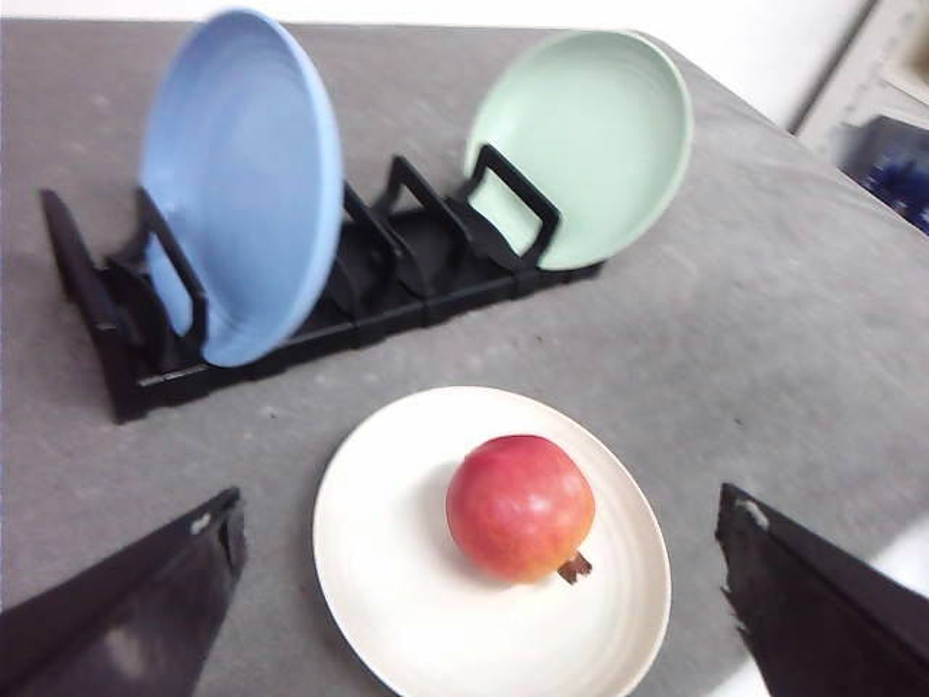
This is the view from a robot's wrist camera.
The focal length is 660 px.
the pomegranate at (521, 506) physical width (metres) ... 0.083
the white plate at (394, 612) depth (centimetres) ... 35.0
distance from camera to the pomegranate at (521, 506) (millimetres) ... 339
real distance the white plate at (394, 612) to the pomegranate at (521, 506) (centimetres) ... 8.9
